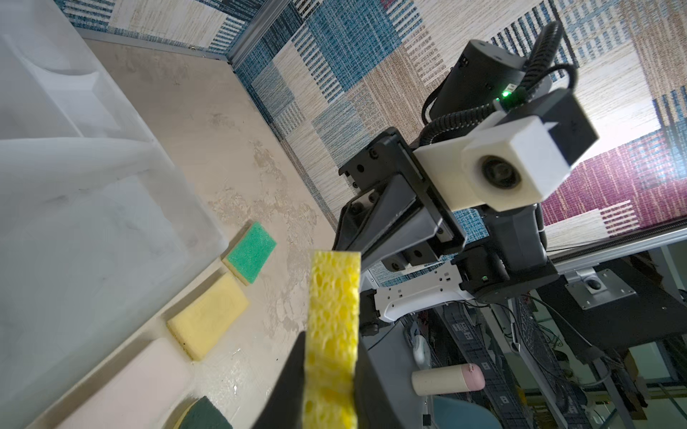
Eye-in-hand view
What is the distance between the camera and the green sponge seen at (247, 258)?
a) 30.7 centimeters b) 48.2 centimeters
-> b
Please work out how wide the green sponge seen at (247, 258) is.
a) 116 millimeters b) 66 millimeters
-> b
